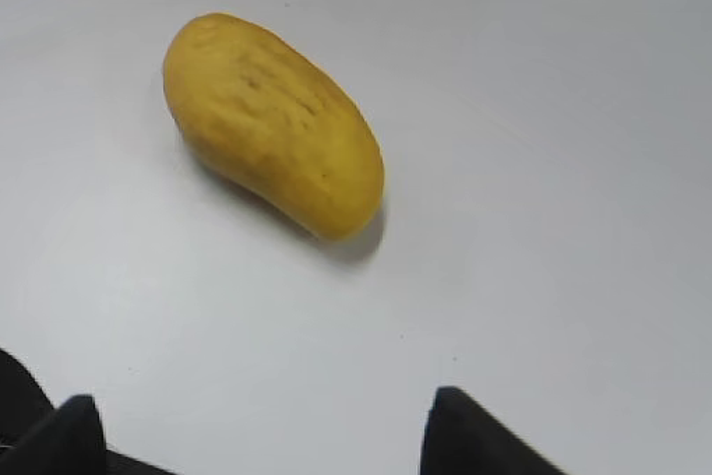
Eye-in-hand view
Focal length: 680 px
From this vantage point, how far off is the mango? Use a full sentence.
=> The mango has a depth from the camera of 0.269 m.
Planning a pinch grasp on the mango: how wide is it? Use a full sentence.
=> For the mango, the width is 0.058 m.
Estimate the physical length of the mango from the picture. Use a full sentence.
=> The span of the mango along its longest direction is 0.111 m.
